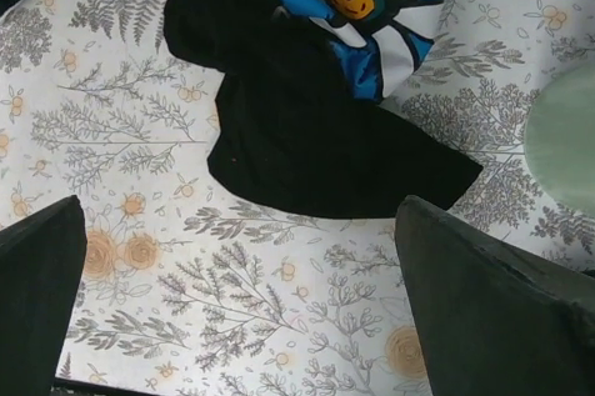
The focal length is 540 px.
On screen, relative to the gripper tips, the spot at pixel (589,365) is lower.
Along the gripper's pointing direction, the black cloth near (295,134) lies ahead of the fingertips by 15.8 centimetres.
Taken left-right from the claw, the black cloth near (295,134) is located 3.7 centimetres right.
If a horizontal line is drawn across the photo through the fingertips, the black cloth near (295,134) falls above it.
